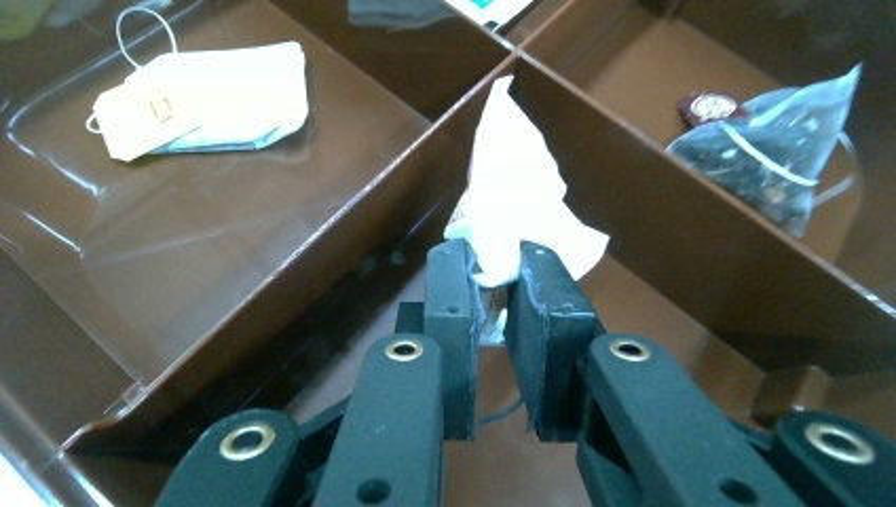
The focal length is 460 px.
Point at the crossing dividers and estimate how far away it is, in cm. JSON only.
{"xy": [635, 180], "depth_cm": 12.7}
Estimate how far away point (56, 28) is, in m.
0.14
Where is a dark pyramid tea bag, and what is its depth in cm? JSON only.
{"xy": [772, 148], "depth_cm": 15.7}
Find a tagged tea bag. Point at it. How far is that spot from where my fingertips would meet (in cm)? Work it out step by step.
Where the fingertips would meet: pixel (487, 284), depth ≈ 11.4 cm
Tagged tea bag: pixel (201, 100), depth ≈ 14.8 cm
Forward = object depth - fingertip depth = 14.8 - 11.4 = 3.4 cm
Right of the fingertips ≈ -8.9 cm
Down from the fingertips ≈ -5.7 cm
Distance = √(forward² + right² + down²) = √(3.4² + (-8.9)² + (-5.7)²) = 11.1 cm
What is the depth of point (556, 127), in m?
0.13
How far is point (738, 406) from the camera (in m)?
0.14
